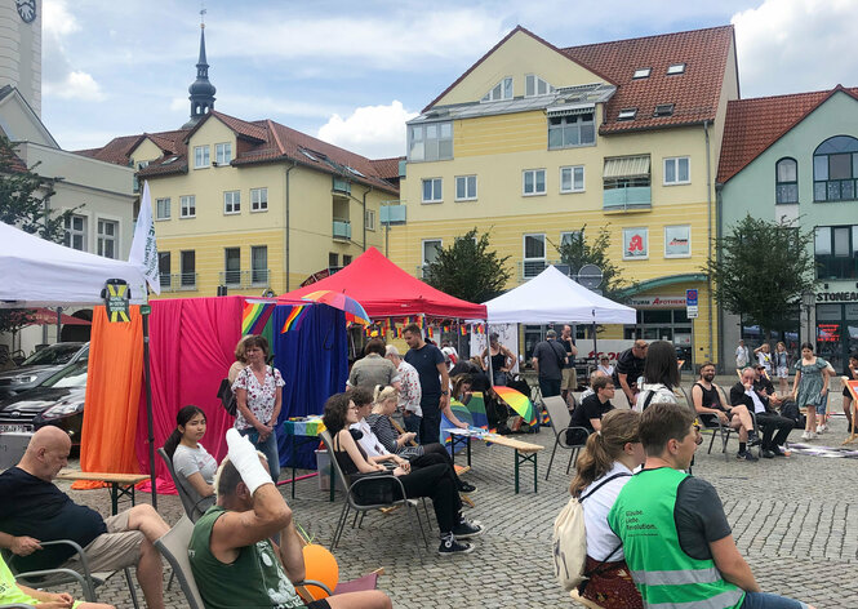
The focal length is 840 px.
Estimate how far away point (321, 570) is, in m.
4.70
